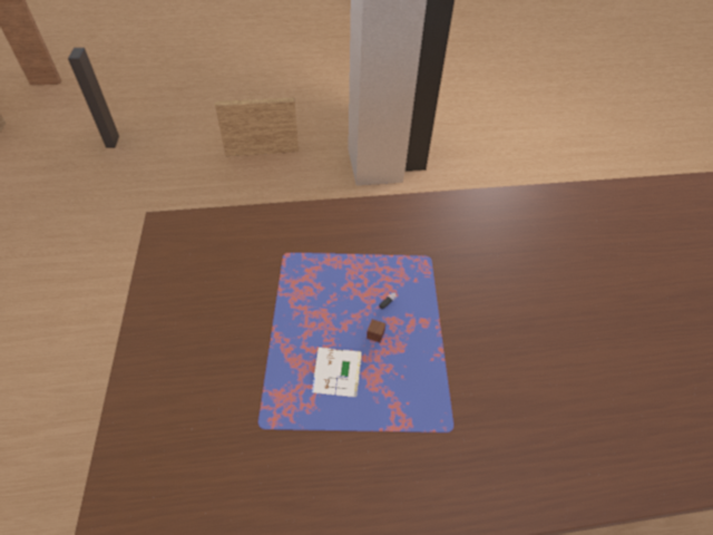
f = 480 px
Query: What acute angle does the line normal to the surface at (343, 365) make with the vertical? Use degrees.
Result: 12
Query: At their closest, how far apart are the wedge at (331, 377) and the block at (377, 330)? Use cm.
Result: 4.2
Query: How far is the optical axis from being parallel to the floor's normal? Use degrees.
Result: 42
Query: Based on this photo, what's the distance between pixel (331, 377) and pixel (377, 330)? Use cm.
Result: 12.4
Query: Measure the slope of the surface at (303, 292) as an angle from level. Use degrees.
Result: 0
